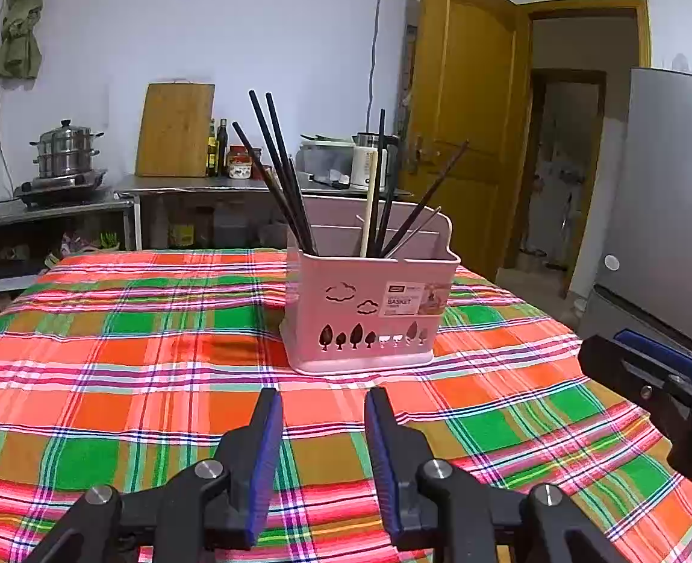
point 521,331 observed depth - 43.7 centimeters
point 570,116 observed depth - 292.5 centimeters
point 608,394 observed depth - 31.4 centimeters
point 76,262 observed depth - 50.2 centimeters
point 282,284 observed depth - 46.7 centimeters
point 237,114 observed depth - 156.3 centimeters
